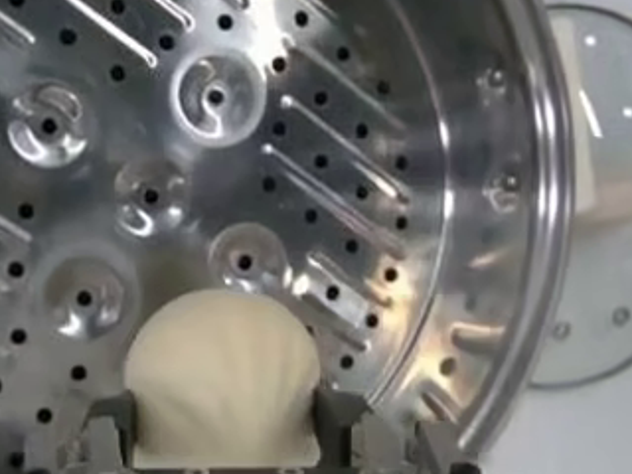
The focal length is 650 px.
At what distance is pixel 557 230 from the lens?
0.264m

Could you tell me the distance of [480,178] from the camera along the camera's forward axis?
0.970 feet

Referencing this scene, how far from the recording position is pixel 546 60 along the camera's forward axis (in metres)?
0.256

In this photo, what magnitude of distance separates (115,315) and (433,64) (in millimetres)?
178

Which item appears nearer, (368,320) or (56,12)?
(56,12)

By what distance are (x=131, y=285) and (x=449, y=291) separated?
0.141 meters

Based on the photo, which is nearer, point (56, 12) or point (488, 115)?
point (56, 12)

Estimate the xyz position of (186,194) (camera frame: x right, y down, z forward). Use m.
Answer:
(-0.056, -0.018, 0.275)

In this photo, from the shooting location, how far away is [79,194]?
259mm

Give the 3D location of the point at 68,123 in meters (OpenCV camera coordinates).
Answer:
(-0.102, -0.047, 0.256)

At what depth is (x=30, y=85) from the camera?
0.819 ft

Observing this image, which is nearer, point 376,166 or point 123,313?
point 123,313

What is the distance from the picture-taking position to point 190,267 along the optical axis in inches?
10.90

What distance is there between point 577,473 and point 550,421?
5.3 cm

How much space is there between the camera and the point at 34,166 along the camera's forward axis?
0.826ft

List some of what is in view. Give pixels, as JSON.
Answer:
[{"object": "baozi", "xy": [218, 378]}]

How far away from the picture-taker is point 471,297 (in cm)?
29.2
